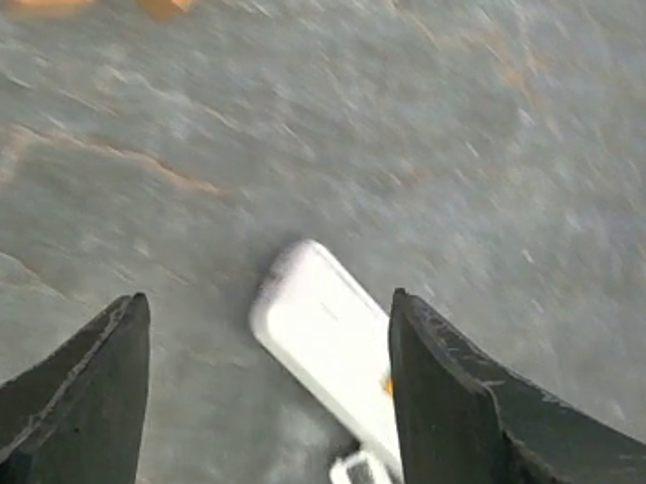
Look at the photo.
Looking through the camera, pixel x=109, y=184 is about 29 centimeters away.
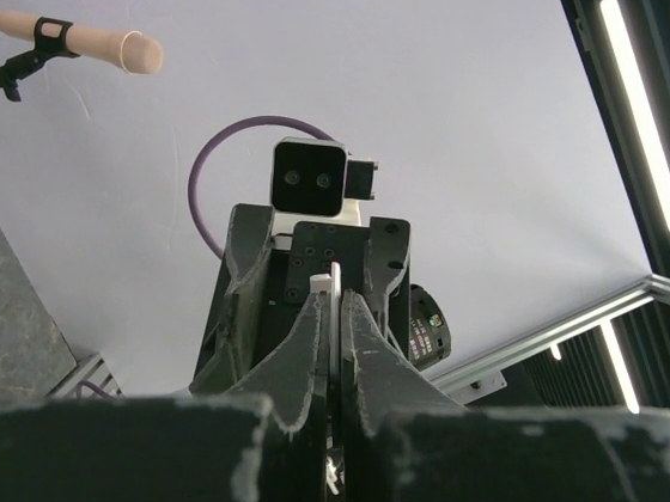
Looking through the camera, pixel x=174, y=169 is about 81 centimeters away.
